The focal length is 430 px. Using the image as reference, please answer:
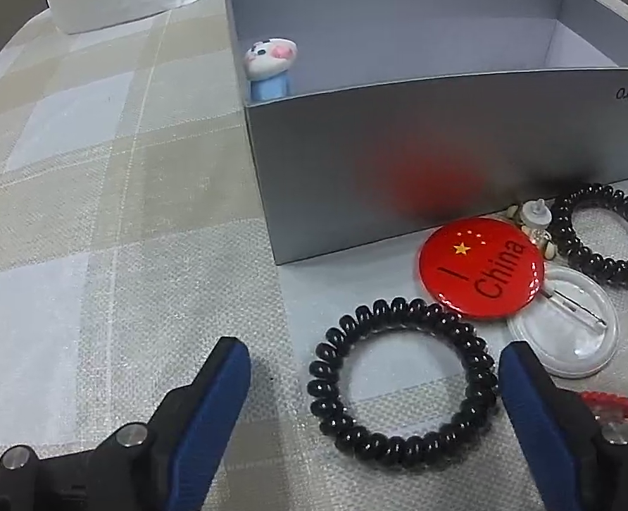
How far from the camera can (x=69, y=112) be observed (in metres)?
0.22

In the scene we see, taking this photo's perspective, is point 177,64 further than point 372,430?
Yes

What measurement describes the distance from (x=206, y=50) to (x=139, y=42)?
6.6 cm

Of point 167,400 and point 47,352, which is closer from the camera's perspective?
point 167,400

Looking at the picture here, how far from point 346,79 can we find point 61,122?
6.45 inches

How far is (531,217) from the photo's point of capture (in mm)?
139

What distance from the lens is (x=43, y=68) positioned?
0.27 metres

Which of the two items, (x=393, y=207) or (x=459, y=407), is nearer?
(x=459, y=407)

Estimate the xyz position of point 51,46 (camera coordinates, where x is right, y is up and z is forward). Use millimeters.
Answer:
(-233, 173, 292)

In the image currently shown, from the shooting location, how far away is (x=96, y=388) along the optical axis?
0.396 ft

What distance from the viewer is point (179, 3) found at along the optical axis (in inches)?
12.11

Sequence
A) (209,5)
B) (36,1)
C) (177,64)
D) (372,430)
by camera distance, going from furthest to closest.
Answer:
1. (36,1)
2. (209,5)
3. (177,64)
4. (372,430)

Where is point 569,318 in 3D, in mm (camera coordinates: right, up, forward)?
(82, -21, 122)

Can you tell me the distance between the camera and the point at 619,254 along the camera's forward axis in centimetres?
13.9

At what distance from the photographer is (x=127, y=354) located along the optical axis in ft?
0.42

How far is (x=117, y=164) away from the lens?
18.5 cm

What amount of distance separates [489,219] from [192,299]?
10.6 centimetres

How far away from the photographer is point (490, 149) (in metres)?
0.12

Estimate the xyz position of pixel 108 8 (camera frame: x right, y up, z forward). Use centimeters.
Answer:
(-17.7, 19.8, 28.8)

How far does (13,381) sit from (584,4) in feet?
0.99

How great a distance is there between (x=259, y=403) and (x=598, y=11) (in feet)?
0.75

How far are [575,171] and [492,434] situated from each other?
0.11 metres

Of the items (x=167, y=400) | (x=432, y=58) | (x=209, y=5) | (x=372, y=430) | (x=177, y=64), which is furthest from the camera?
(x=209, y=5)
